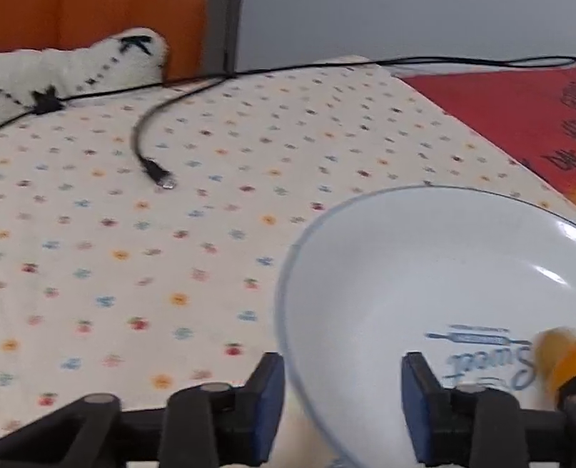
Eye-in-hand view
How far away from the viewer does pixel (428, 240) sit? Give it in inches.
11.1
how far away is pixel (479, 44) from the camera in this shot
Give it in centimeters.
95.8
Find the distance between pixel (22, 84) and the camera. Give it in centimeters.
64.1
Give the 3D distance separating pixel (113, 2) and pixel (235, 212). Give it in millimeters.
563
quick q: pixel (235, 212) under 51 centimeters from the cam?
yes
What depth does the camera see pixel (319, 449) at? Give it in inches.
7.9
